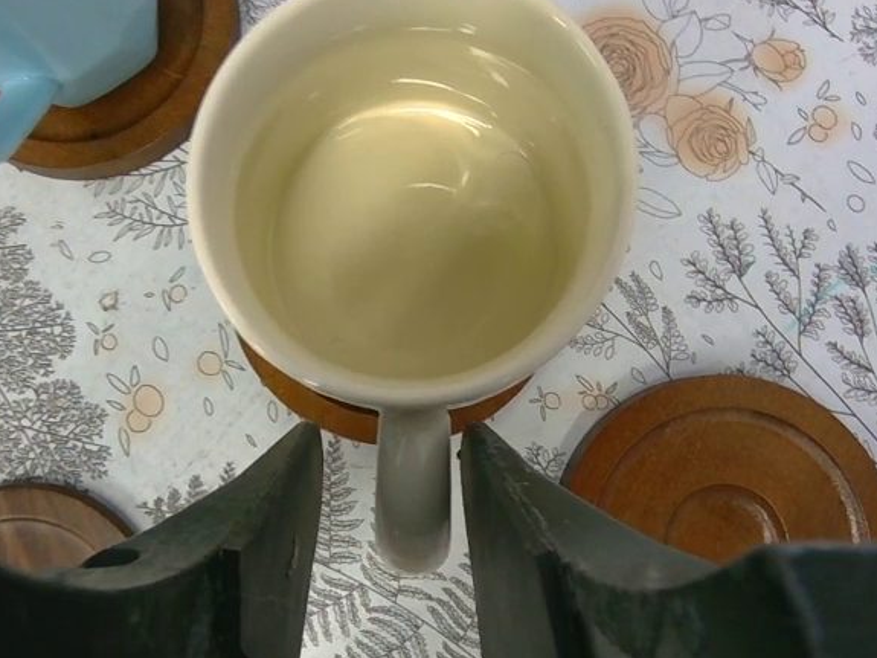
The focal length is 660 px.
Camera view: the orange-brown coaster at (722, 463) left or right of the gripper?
Right.

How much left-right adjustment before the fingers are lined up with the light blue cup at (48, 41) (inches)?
Left: 3.6 in.

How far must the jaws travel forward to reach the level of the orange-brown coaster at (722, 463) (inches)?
1.1 in.

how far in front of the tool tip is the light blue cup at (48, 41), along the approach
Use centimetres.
9.5 cm.

